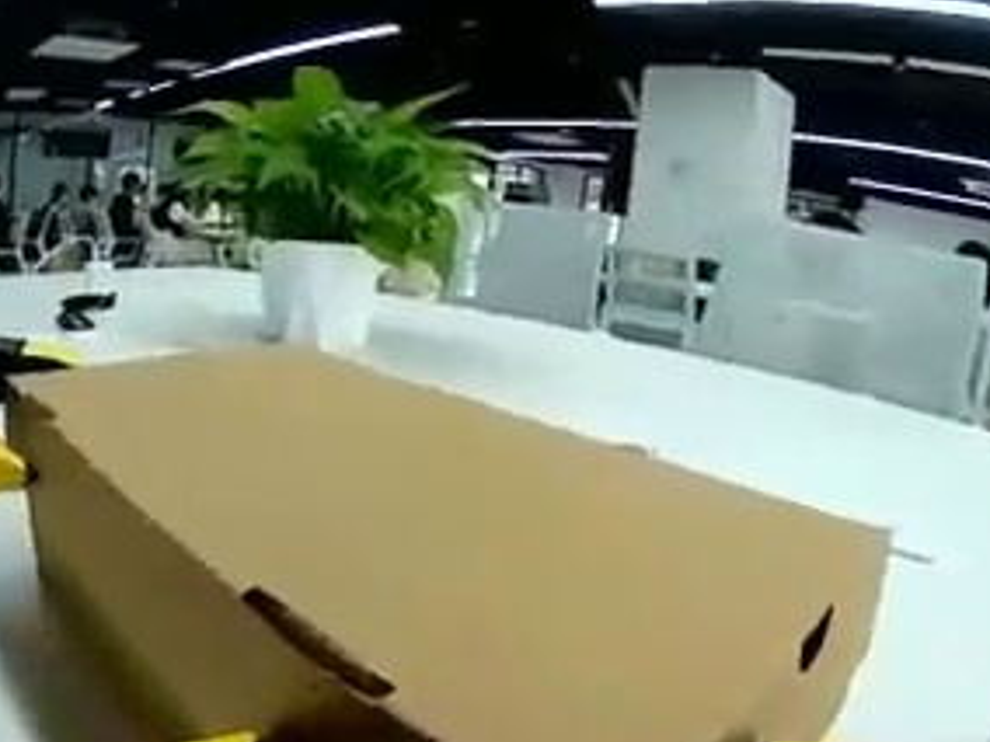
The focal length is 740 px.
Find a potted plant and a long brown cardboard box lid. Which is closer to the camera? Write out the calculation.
Potted plant: pixel (346, 182), depth ≈ 77.8 cm
Long brown cardboard box lid: pixel (580, 614), depth ≈ 12.6 cm
Compare the depths: 12.6 < 77.8
Closer: long brown cardboard box lid
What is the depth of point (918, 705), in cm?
25.6
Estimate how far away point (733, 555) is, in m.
0.151
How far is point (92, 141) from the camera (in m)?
5.067
